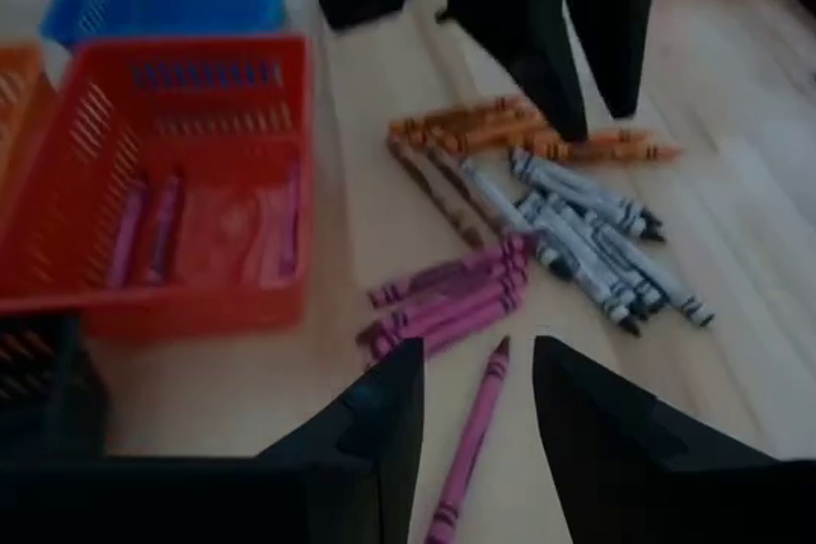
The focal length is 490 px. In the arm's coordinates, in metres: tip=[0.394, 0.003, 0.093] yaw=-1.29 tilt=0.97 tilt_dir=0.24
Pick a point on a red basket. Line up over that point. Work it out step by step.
Red basket: pixel (191, 108)
Spot straight below the gripper: (449, 467)
Offset right in the picture ~ -0.138 m
Offset up in the picture ~ 0.177 m
Picture right, in the arm's axes = (cos(yaw), sin(yaw)) = (cos(-1.29), sin(-1.29)) = (0.277, -0.961)
Picture up, in the arm's axes = (-sin(yaw), cos(yaw)) = (0.961, 0.277)
Move = offset right * picture right + offset up * picture up = -0.138 * (0.277, -0.961) + 0.177 * (0.961, 0.277) = (0.132, 0.182) m
New position = tip + move = (0.394, 0.003) + (0.132, 0.182) = (0.526, 0.185) m
Distance to move = sqrt(0.132**2 + 0.182**2) = 0.225 m
Lined up already (within 0.02 m)? 0.225 >= 0.02, so no
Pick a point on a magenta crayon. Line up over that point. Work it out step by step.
Magenta crayon: pixel (399, 289)
Spot straight below the gripper: (449, 467)
Offset right in the picture ~ -0.022 m
Offset up in the picture ~ 0.078 m
Picture right, in the arm's axes = (cos(yaw), sin(yaw)) = (cos(-1.29), sin(-1.29)) = (0.277, -0.961)
Picture up, in the arm's axes = (-sin(yaw), cos(yaw)) = (0.961, 0.277)
Move = offset right * picture right + offset up * picture up = -0.022 * (0.277, -0.961) + 0.078 * (0.961, 0.277) = (0.069, 0.043) m
New position = tip + move = (0.394, 0.003) + (0.069, 0.043) = (0.463, 0.046) m
Distance to move = sqrt(0.069**2 + 0.043**2) = 0.081 m
Lined up already (within 0.02 m)? 0.081 >= 0.02, so no
